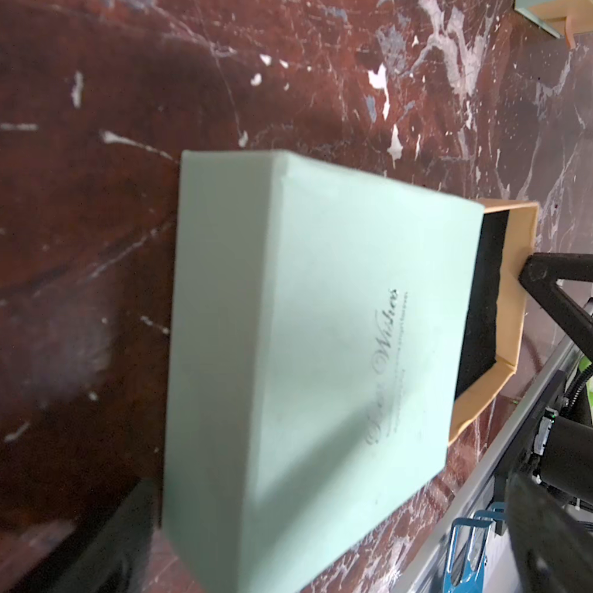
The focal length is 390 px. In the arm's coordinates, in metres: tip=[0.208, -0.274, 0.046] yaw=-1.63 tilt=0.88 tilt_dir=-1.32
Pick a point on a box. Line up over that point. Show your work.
Box: at (325, 259)
Where the gripper would land: (325, 494)
Error right in the picture ≈ 0.000 m
Error up in the picture ≈ 0.055 m
Picture right, in the arm's axes = (cos(yaw), sin(yaw)) = (cos(-1.63), sin(-1.63)) = (-0.059, -0.998)
Picture up, in the arm's axes = (-sin(yaw), cos(yaw)) = (0.998, -0.059)
Move = error right × picture right + error up × picture up = 0.000 × (-0.059, -0.998) + 0.055 × (0.998, -0.059) = (0.055, -0.003) m
Target = tip + move = (0.208, -0.274) + (0.055, -0.003) = (0.263, -0.277) m
Distance to move = √(0.055² + (-0.003)²) = 0.055 m
Already lined up (within 0.02 m)? 0.055 ≥ 0.02, so no
